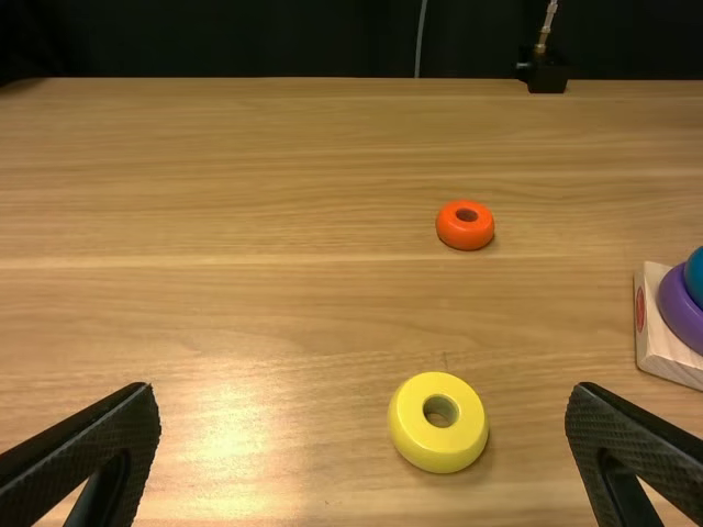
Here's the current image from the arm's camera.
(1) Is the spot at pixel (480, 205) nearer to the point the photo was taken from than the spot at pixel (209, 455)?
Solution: no
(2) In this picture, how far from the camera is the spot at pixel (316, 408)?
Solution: It's about 0.226 m away.
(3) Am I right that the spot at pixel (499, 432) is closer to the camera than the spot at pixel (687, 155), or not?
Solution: yes
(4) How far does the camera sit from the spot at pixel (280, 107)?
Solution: Close to 0.498 m.
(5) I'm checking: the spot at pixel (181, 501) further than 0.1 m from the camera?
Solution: yes
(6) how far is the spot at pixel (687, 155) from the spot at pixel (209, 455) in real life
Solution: They're about 0.508 m apart.
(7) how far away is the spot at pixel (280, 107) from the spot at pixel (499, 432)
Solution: Around 0.419 m.
